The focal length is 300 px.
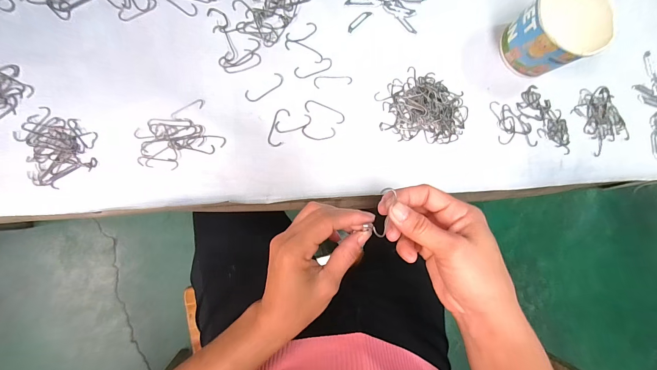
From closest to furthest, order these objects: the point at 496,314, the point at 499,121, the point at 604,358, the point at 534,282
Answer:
1. the point at 496,314
2. the point at 499,121
3. the point at 534,282
4. the point at 604,358

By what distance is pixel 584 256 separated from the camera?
1307 millimetres

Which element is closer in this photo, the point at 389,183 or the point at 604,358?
the point at 389,183

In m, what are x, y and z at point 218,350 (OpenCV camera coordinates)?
(-0.095, 0.142, 0.255)

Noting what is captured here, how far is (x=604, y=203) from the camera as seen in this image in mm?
1289

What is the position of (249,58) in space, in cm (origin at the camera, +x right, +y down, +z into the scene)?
(-9.1, -14.6, 34.3)

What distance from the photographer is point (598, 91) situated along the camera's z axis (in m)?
0.40

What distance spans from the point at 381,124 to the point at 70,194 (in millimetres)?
341

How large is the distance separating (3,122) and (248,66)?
0.25 m

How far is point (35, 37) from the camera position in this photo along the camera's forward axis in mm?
311

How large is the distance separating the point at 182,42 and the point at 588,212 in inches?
62.67

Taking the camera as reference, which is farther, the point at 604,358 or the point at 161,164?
the point at 604,358

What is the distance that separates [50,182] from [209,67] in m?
0.20

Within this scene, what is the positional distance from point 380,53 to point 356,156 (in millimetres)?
134

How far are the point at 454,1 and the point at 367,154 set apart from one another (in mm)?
237

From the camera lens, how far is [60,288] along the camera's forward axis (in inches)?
37.88

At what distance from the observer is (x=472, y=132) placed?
0.37 m

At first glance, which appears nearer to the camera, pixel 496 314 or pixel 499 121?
pixel 496 314

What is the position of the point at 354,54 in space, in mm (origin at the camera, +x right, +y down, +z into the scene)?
(31, -159, 360)

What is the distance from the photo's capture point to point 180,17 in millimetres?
335

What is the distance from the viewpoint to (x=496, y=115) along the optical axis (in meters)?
0.38

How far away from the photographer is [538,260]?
116.1 cm

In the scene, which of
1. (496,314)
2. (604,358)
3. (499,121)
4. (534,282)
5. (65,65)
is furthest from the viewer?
(604,358)
